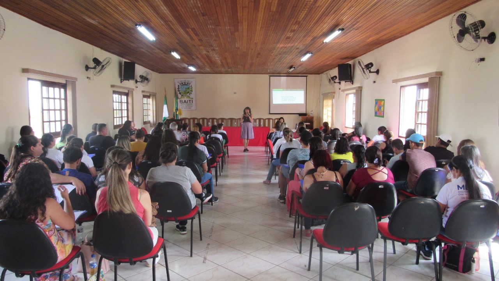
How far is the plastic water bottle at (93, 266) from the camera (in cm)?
272.3
